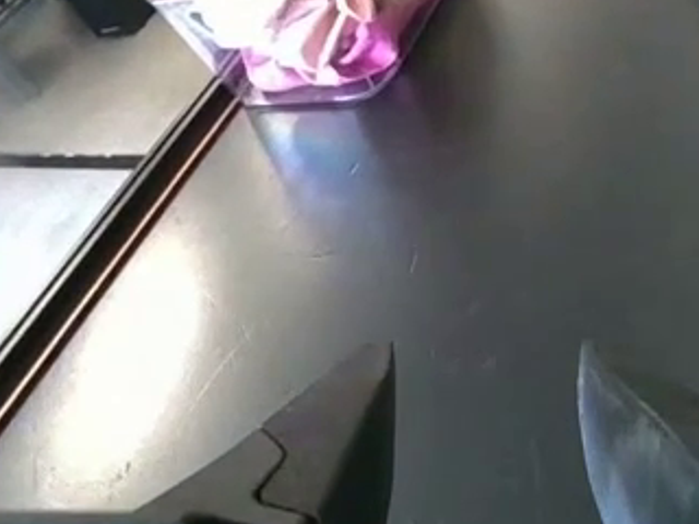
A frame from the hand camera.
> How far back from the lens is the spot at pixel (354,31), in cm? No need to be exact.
50 cm
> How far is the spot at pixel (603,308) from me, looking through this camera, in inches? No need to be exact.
12 in
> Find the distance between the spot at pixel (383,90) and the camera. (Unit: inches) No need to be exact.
20 in
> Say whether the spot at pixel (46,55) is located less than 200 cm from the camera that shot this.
no
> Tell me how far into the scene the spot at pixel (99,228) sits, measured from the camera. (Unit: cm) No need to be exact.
53 cm
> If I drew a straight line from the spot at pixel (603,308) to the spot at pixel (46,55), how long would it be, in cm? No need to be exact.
400 cm
